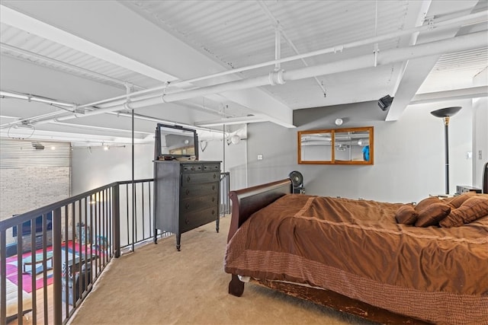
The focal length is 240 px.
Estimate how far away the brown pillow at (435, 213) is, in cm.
194.4
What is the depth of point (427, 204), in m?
2.309
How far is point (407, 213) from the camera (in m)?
2.045
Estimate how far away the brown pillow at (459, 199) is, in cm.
224.6
